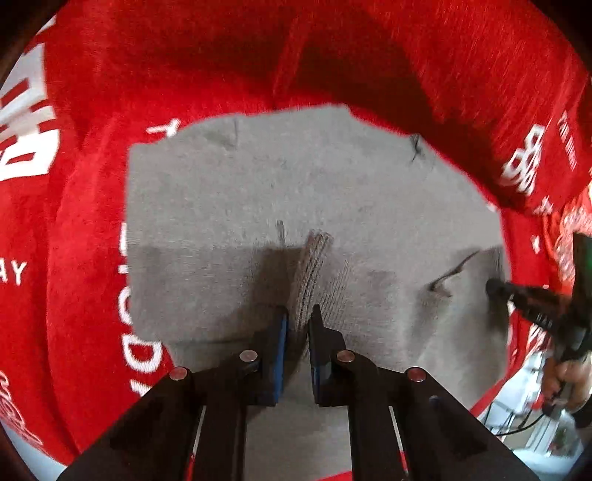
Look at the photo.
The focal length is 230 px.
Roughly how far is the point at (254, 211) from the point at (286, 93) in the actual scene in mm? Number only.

135

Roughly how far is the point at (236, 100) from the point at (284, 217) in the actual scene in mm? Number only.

137

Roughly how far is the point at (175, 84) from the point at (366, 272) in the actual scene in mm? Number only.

252

